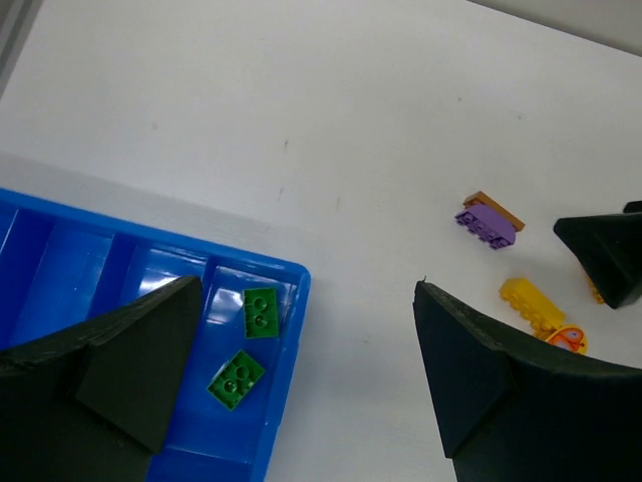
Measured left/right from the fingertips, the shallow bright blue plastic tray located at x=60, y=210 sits 20.3 cm left.
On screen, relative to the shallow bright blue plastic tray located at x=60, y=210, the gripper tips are lower.
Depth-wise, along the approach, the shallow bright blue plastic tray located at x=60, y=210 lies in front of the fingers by 13.5 cm.
